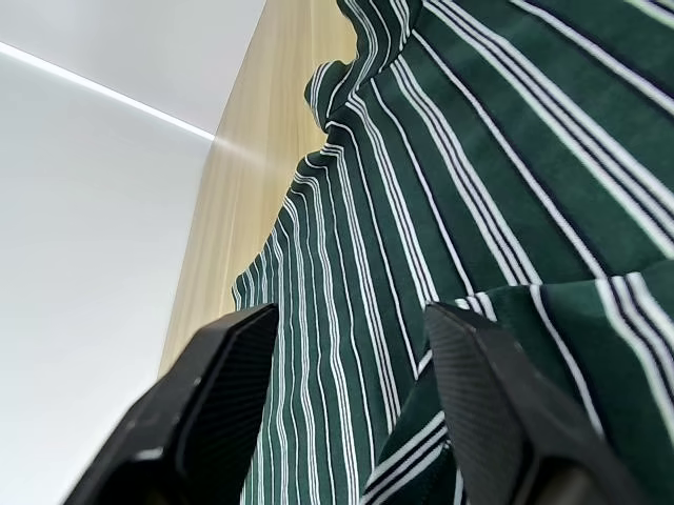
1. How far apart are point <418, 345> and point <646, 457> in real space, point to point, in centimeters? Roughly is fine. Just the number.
8
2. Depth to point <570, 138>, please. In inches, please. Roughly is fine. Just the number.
4
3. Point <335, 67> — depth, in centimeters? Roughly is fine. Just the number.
25
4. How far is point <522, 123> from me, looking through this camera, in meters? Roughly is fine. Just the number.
0.12
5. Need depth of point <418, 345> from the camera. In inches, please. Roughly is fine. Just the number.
6
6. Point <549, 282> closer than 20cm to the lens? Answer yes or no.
yes
